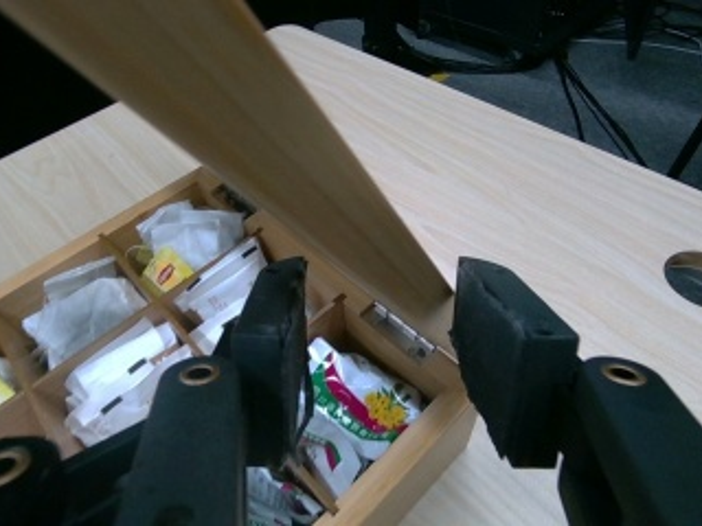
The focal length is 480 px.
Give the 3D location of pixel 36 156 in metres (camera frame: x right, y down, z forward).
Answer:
(-0.319, -0.108, 0.471)

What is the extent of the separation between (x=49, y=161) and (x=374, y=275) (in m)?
0.501

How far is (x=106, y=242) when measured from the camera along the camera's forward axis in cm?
27.9

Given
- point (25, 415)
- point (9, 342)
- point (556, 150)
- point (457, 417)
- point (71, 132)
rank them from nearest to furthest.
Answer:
point (457, 417) < point (25, 415) < point (9, 342) < point (556, 150) < point (71, 132)

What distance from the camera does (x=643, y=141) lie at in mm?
1383

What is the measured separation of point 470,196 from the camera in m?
0.388

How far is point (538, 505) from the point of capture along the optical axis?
242 millimetres

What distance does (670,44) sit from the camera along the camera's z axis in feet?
5.576

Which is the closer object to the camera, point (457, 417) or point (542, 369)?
point (542, 369)

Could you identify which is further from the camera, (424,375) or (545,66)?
(545,66)

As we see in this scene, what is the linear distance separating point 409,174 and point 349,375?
230 millimetres

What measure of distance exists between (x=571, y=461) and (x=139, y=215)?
0.281 metres

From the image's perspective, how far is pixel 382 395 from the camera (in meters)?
0.220

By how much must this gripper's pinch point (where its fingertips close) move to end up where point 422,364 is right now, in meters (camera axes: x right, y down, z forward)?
(0.026, 0.039, 0.102)

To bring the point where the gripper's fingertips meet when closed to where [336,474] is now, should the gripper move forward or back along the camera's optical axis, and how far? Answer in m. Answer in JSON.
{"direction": "forward", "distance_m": 0.080}

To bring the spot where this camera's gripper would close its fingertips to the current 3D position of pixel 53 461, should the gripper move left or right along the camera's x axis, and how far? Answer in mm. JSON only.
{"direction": "left", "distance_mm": 41}

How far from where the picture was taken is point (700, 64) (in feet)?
5.266

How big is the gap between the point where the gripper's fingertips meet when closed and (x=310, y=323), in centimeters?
12.4

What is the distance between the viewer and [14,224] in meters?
0.407

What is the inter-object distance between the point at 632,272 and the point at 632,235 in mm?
37

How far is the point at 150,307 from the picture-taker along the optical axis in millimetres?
245

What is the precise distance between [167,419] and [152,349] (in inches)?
8.07

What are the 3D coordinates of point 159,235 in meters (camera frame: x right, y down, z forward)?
(-0.114, -0.016, 0.279)

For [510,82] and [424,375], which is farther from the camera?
[510,82]

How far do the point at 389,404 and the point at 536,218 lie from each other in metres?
0.219

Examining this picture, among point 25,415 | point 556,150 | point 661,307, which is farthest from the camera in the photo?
point 556,150

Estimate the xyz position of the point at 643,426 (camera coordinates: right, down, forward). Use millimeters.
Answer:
(34, 19, 56)
